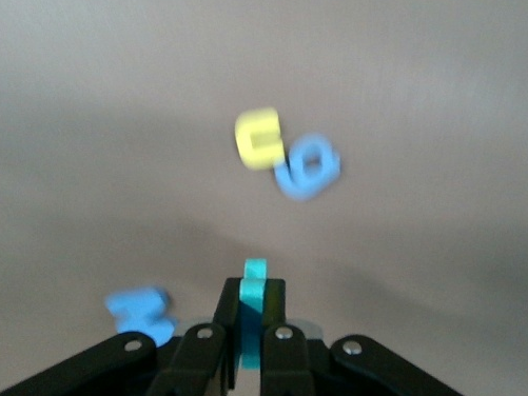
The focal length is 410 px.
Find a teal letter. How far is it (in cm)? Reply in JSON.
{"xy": [251, 313], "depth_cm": 13.9}
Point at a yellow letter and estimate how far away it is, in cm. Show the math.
Location: (257, 136)
Opposite edges: (253, 109), (263, 169)
Span in the image = √((263 - 253)² + (169 - 109)²) = 61 px
True span ≈ 3.2 cm
Distance = focal length · true span / span in the image = 410 · 3.2 / 61 = 21.5 cm
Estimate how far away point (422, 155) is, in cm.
22.0
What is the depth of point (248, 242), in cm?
22.6
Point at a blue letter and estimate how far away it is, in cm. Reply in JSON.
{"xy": [309, 166], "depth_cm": 21.9}
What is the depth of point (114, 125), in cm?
22.0
